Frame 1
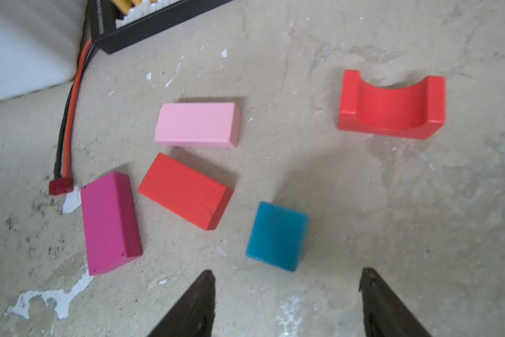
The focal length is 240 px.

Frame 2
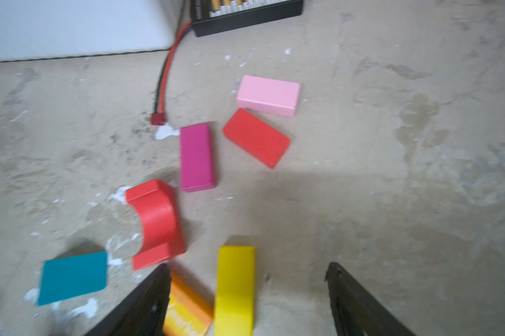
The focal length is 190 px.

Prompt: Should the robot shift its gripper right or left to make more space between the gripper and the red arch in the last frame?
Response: right

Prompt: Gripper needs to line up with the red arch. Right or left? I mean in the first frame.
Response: right

